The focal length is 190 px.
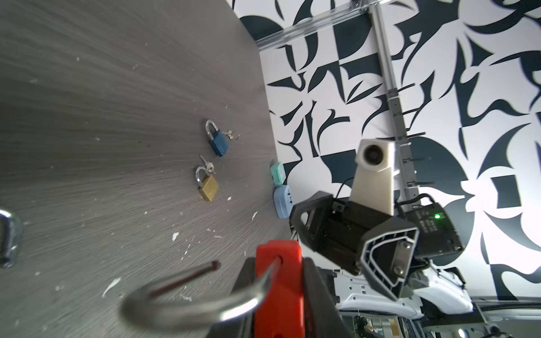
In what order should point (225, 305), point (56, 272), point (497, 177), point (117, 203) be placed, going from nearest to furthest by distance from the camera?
point (225, 305)
point (56, 272)
point (117, 203)
point (497, 177)

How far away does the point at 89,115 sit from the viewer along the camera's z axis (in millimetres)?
177

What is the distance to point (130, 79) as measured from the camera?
222mm

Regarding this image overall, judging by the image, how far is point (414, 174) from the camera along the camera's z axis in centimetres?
64.4

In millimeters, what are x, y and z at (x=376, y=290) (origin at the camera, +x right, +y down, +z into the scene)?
(83, 101, 158)

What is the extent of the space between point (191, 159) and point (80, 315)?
0.186 metres

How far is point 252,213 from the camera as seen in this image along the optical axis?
45.2cm

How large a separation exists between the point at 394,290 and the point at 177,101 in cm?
34.0

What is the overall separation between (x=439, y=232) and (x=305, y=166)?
56.1 centimetres

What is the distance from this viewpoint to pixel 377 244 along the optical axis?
148 millimetres

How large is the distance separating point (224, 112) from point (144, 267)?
0.979ft

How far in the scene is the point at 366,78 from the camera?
0.705 m

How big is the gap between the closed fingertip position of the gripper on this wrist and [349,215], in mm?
147

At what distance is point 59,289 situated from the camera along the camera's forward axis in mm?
141

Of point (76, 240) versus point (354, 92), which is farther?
point (354, 92)

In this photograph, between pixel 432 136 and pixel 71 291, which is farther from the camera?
pixel 432 136

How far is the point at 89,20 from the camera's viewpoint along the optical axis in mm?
191

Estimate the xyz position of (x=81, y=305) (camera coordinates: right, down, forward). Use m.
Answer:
(-0.156, 0.107, 0.151)

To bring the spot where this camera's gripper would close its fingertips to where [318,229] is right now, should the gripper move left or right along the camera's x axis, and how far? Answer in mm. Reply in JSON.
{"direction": "right", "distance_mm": 49}

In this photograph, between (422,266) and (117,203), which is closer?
(117,203)

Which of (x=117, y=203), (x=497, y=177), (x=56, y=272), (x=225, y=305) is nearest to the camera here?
(x=225, y=305)

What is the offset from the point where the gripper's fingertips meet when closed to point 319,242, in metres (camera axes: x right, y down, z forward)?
(0.051, 0.038, 0.130)

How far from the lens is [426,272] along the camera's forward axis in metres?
0.318

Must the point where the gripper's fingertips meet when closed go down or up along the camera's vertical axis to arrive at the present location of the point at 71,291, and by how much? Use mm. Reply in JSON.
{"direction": "down", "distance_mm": 43}

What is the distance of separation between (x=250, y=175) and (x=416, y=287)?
1.237 feet

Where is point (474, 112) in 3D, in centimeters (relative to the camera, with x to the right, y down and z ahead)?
(64.0, -14.9, 61.2)

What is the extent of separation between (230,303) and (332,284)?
0.449 meters
